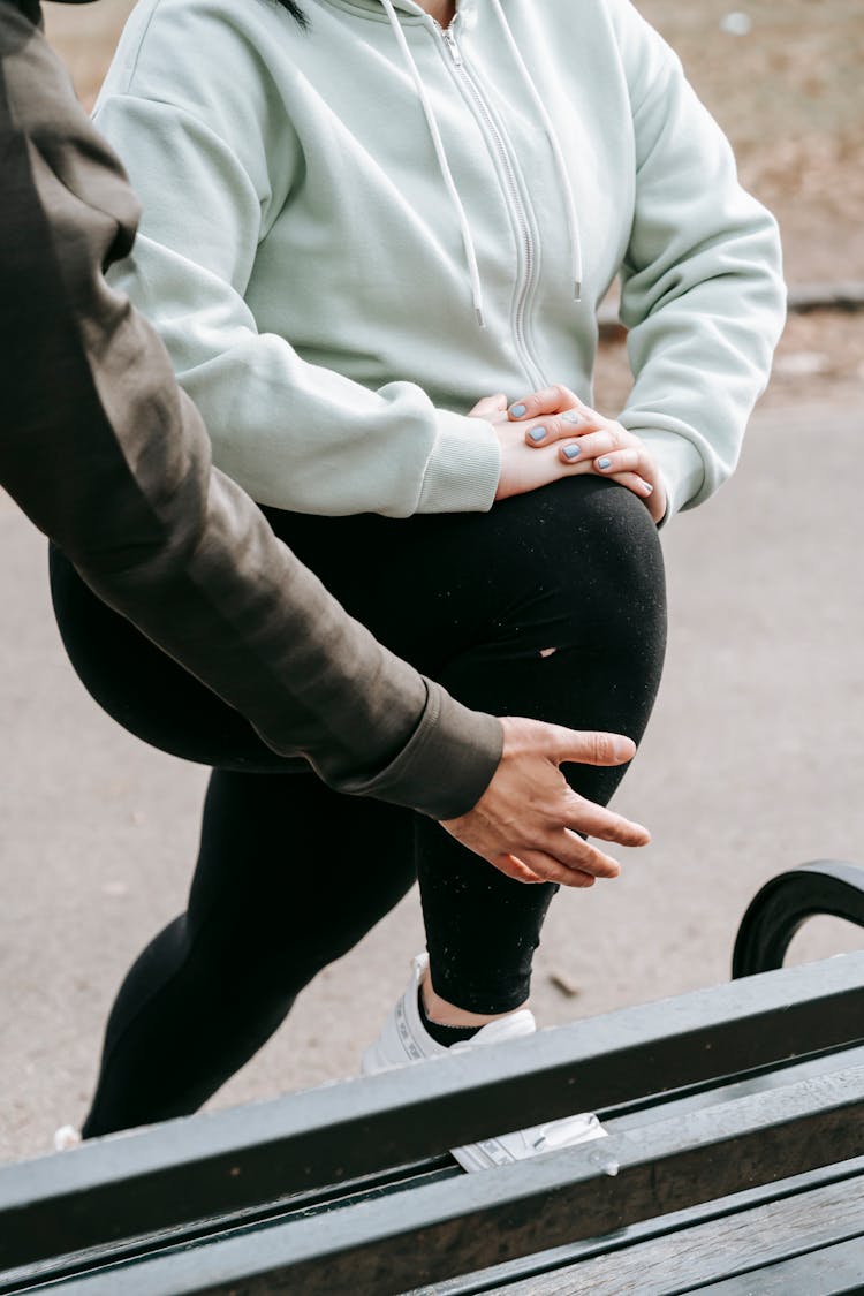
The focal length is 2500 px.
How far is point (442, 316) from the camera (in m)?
2.244
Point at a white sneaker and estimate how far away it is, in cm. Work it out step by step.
Pixel: (422, 1045)
Endpoints: (393, 1012), (571, 1146)
Size in pixels = √((571 − 393)² + (1146 − 1012)²) = 223 px
Real size ≈ 20.4 cm
Distance = focal length × real size ÷ size in pixels = 2500 × 20.4 ÷ 223 = 228.7 cm
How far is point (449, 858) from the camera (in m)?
2.229
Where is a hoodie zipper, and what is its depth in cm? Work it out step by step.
Pixel: (513, 199)
Endpoints: (456, 19), (544, 384)
Size in pixels = √((544 − 456)² + (384 − 19)²) = 375 px
Real size ≈ 34.3 cm
Distance = focal length × real size ÷ size in pixels = 2500 × 34.3 ÷ 375 = 228.7 cm
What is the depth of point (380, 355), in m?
2.219
